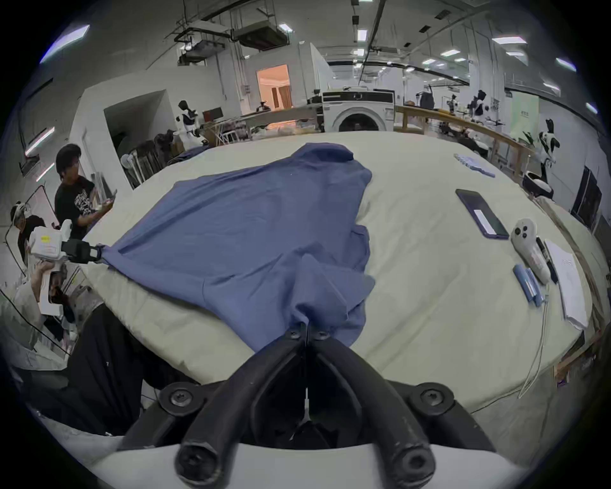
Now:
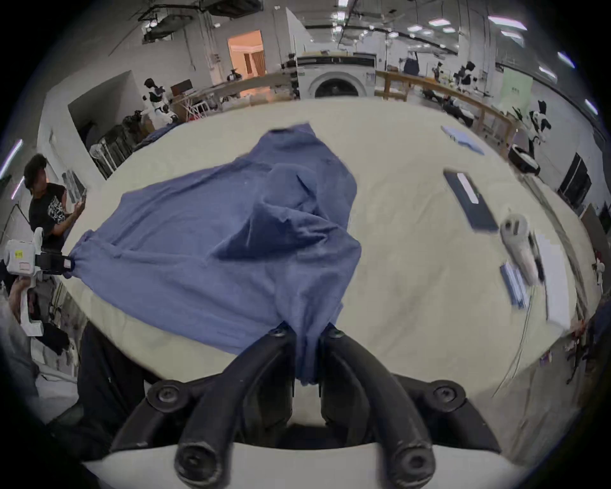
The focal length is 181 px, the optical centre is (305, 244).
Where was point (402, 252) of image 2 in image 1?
[417, 257]
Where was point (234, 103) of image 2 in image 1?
[263, 134]
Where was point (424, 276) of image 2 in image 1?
[438, 278]
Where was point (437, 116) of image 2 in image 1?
[452, 145]
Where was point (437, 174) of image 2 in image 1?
[450, 193]
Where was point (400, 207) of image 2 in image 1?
[415, 220]
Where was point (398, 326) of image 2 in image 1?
[414, 323]
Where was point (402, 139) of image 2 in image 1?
[418, 165]
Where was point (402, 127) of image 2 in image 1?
[418, 155]
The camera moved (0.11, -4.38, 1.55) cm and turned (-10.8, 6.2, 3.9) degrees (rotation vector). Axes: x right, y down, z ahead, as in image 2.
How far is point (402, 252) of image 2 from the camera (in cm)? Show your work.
Match in image 1: (417, 257)
Lens distortion: too large to triangulate
Depth ~ 21.1 cm
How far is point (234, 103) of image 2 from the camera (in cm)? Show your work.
Match in image 1: (263, 134)
Lens distortion: too large to triangulate
Depth ~ 156.1 cm
